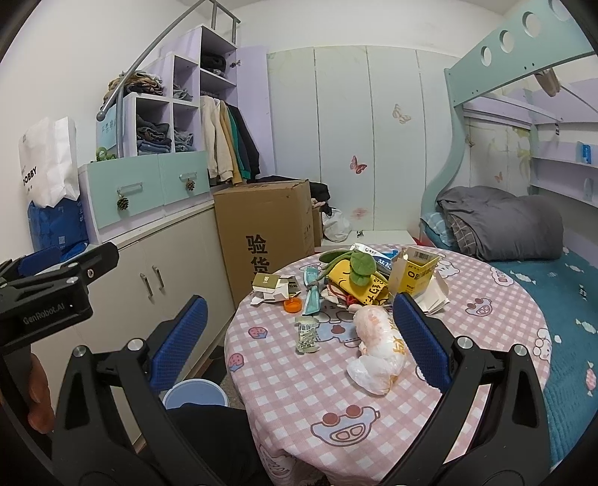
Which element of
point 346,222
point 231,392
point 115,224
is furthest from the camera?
point 346,222

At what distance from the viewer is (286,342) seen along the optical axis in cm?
29.2

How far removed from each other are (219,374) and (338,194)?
55.22 inches

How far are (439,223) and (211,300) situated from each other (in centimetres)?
147.0

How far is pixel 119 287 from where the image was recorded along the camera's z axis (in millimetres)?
568

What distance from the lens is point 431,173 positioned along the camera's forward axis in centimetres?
146.0

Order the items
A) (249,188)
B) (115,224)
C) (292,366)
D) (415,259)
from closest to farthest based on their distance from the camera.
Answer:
(292,366) → (415,259) → (115,224) → (249,188)

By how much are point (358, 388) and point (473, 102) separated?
74.62 inches

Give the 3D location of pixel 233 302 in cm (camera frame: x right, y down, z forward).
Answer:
(-41.2, 43.9, 131.5)

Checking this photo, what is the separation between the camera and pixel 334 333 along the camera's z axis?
0.993 feet

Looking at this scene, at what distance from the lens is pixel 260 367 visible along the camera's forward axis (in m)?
0.247

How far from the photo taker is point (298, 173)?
5.498ft

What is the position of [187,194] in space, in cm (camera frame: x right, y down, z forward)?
(-57.1, -18.0, 105.1)

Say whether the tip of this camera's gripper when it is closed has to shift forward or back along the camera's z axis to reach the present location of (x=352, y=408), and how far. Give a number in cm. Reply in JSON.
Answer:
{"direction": "forward", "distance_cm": 5.1}

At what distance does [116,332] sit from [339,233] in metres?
1.352

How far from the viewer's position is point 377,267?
369mm

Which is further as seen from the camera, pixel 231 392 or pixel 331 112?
pixel 331 112

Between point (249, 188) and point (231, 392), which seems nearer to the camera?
point (231, 392)

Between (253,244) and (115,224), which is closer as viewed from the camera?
(115,224)

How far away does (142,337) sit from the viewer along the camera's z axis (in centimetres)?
63.2

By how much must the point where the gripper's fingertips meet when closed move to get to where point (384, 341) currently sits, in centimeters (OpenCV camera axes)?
(9.2, 8.8, 9.6)

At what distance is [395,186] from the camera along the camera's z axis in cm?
155.6

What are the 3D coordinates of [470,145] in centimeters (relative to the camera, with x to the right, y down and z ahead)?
(128.1, -64.0, 130.2)

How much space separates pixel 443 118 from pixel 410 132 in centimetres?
30.4

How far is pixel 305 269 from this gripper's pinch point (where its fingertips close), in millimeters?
357

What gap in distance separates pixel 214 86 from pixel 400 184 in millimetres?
1528

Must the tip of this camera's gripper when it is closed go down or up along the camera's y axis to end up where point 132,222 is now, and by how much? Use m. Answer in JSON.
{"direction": "up", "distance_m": 0.066}
